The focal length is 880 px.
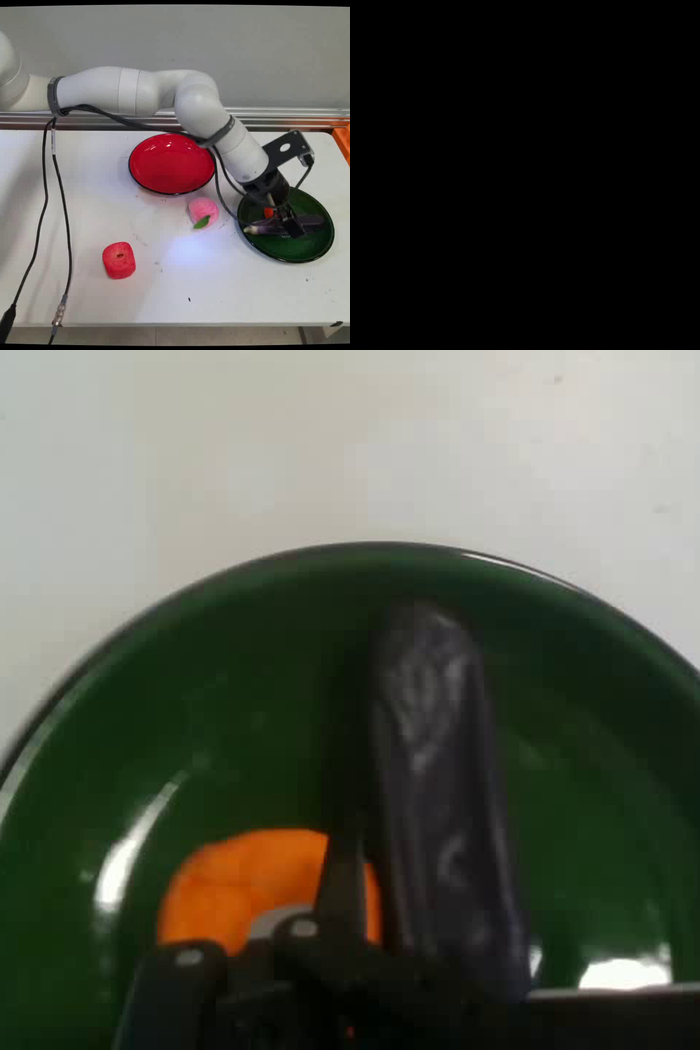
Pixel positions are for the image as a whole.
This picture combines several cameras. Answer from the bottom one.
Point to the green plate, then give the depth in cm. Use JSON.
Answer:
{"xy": [145, 730], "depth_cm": 23.1}

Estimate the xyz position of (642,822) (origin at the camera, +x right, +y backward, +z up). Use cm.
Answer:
(8.2, -24.4, -3.4)

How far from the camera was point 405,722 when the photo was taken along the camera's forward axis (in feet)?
0.712

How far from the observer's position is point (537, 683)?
0.252 m

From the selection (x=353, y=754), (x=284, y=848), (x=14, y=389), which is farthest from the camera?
(x=14, y=389)

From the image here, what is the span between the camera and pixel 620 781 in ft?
0.811

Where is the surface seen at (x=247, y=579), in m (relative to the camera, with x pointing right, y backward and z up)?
(-0.027, -0.231, 0.031)

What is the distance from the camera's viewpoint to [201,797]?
23.5 centimetres

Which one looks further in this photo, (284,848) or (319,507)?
(319,507)

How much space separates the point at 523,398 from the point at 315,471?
3.06 inches

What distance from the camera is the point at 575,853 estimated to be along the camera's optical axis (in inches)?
9.44

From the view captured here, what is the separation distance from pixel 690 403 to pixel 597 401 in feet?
0.110

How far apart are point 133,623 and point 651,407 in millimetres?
192

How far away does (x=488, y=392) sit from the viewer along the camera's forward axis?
0.296 m

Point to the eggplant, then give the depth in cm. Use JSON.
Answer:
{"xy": [437, 787], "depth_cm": 21.2}

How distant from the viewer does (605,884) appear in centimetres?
23.7

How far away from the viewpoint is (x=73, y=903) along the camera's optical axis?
0.219 meters

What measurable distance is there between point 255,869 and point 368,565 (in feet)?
0.287

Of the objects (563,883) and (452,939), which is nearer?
(452,939)
